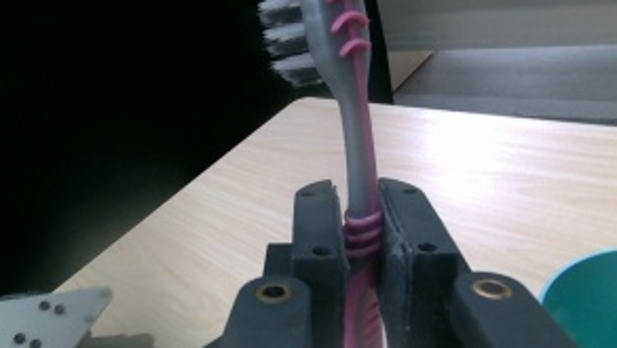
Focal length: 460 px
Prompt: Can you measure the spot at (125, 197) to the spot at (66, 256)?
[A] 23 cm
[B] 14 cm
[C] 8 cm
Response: [A]

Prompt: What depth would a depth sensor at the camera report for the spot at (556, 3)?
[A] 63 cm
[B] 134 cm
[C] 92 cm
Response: [B]

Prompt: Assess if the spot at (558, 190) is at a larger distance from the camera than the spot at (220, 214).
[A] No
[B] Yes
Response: [A]

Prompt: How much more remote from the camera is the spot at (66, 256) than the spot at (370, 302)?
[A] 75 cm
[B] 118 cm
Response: [B]

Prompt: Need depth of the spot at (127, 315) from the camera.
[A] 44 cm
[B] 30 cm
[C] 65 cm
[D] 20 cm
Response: [A]

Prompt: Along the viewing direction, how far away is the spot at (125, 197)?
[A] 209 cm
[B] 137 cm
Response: [B]

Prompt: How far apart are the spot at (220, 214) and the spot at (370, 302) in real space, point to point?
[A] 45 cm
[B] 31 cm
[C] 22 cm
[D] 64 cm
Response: [A]

